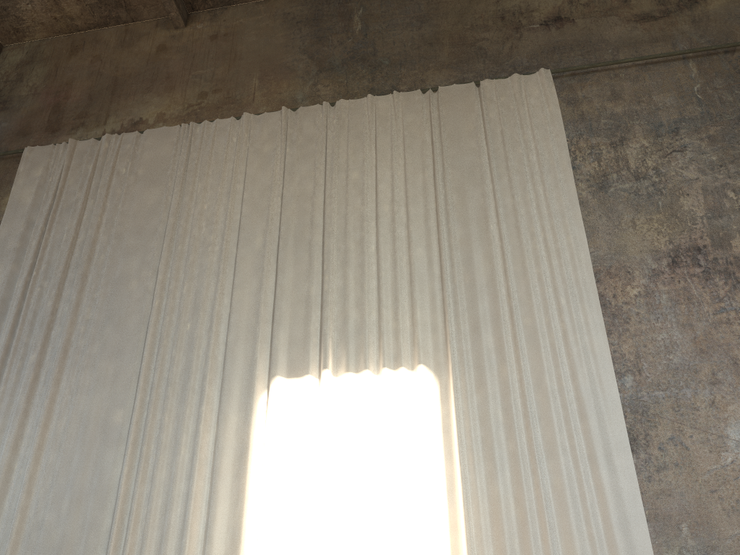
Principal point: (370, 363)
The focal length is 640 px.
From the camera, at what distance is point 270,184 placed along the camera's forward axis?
8314mm

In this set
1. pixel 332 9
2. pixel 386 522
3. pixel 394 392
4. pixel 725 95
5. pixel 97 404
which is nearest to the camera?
pixel 386 522

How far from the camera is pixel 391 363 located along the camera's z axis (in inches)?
268

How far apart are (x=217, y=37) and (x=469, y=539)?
8.84 metres

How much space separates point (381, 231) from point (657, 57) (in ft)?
14.4

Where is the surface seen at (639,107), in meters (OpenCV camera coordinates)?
(3.43, -3.25, 8.07)

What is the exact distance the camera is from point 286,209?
26.4 feet

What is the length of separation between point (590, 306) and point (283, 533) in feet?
12.9

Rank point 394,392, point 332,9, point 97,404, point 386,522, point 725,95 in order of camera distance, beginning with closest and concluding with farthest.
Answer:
point 386,522 < point 394,392 < point 97,404 < point 725,95 < point 332,9

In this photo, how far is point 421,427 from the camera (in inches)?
251

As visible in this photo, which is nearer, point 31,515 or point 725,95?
point 31,515

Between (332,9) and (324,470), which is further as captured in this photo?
(332,9)

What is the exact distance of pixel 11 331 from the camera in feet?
25.8

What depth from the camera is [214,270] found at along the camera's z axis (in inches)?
309

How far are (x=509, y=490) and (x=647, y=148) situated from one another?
469 cm

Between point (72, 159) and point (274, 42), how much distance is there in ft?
11.7

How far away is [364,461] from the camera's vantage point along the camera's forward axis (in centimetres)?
632

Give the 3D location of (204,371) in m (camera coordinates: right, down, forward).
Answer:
(-1.87, 0.09, 7.16)

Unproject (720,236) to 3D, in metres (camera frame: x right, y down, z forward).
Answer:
(3.88, -1.40, 7.02)

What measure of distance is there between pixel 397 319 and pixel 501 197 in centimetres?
205

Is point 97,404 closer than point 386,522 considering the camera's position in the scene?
No

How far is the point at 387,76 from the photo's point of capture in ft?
30.0

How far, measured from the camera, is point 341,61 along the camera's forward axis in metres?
9.46
